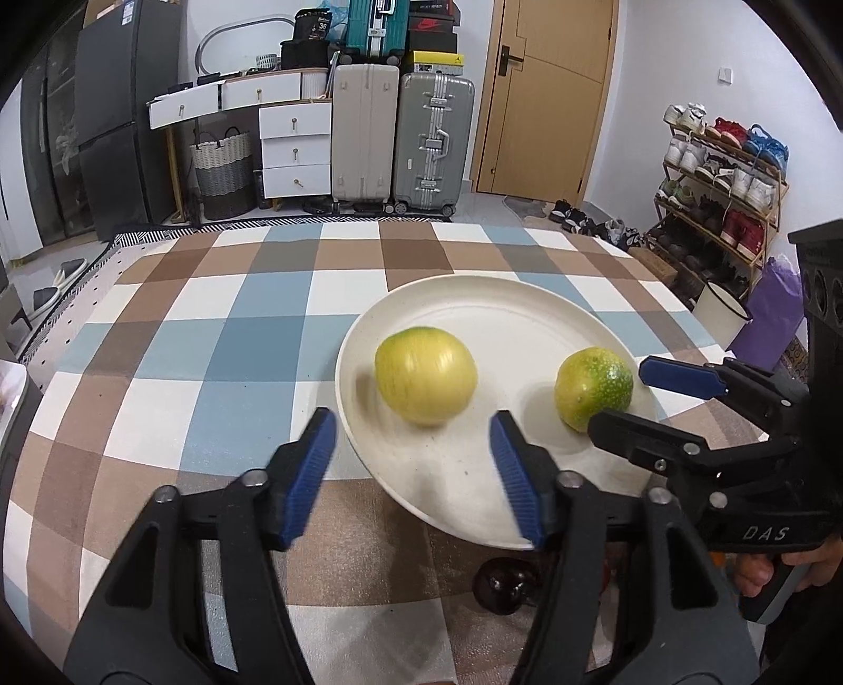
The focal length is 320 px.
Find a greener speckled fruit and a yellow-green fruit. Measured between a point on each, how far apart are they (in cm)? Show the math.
Greener speckled fruit: at (594, 388), depth ~ 14.1 cm
Yellow-green fruit: at (425, 375), depth ~ 13.7 cm
Difference across the image ~ 8.5 cm
Depth difference = 14.1 - 13.7 = 0.4 cm
Straight-line distance = sqrt(difference across the image**2 + depth difference**2) = sqrt(8.5**2 + 0.4**2) = 8.5 cm
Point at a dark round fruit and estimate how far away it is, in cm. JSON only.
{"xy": [500, 585], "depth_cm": 9.2}
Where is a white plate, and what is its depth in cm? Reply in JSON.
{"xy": [474, 306], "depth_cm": 24.2}
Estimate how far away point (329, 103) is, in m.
1.159
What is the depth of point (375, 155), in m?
1.364
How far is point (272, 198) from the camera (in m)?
1.483
